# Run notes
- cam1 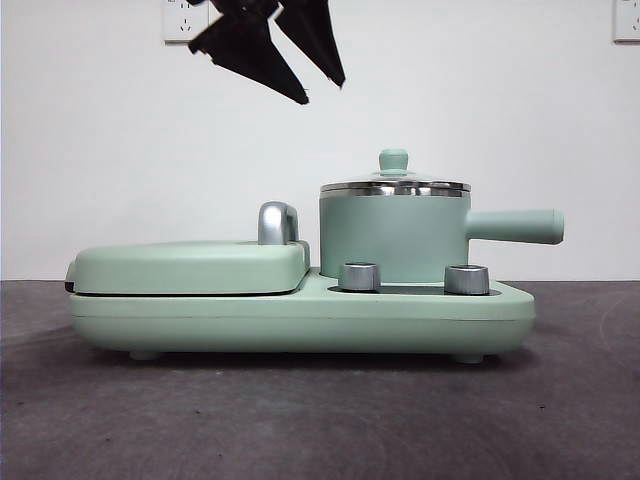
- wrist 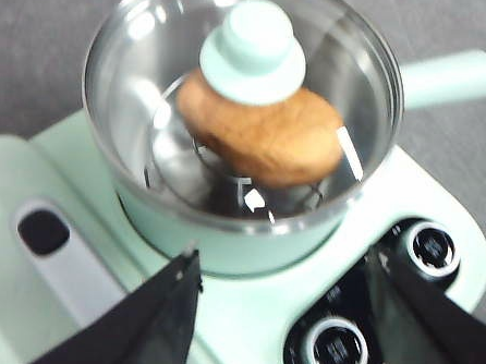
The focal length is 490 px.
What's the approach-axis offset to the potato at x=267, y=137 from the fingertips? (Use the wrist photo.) 11.0cm
